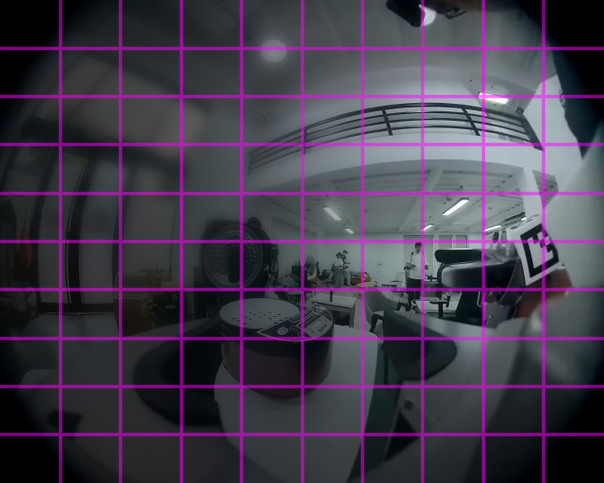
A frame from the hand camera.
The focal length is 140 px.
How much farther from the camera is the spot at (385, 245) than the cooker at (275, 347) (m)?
5.26
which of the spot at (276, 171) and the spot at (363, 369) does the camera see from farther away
spot at (276, 171)
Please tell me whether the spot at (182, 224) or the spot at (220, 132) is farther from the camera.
spot at (220, 132)
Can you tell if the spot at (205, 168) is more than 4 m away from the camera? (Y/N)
N
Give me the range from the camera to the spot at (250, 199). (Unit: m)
3.32
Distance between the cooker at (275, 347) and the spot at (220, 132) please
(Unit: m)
4.00
